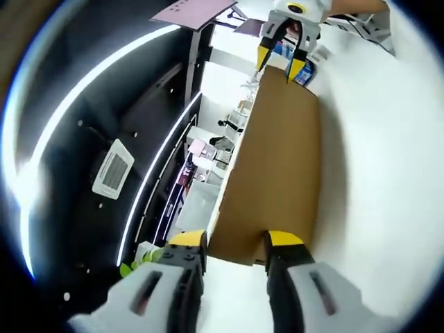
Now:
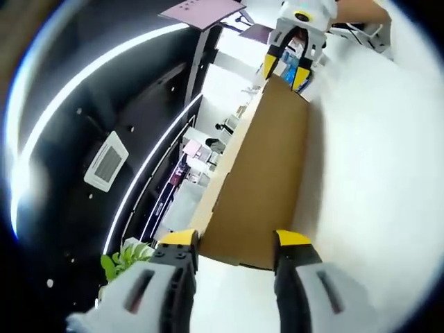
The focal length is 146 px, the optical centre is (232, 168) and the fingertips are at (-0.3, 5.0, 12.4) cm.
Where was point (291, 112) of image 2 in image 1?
[298, 105]
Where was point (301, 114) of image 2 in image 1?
[310, 107]
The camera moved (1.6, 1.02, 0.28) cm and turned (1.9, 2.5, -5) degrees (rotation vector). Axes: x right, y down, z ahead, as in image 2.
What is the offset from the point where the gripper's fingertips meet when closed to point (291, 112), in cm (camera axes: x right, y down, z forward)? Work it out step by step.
Match in image 1: (298, 105)
Lens distortion: too large to triangulate
Depth by eye ≈ 19.9 cm
Right of the camera ≈ 9.0 cm
Down from the camera ≈ -8.5 cm
From the fingertips = (right, down, depth) - fingertips = (9.0, -8.5, 19.9) - (-0.3, 5.0, 12.4) = (9.3, -13.5, 7.5) cm
Between the fingers? no
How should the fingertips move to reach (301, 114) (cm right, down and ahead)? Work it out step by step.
Match in image 1: (310, 107)
Lens distortion: too large to triangulate
Depth by eye ≈ 21.0 cm
Right of the camera ≈ 11.3 cm
Down from the camera ≈ -9.0 cm
From the fingertips = (right, down, depth) - fingertips = (11.3, -9.0, 21.0) - (-0.3, 5.0, 12.4) = (11.6, -14.0, 8.6) cm
Between the fingers? no
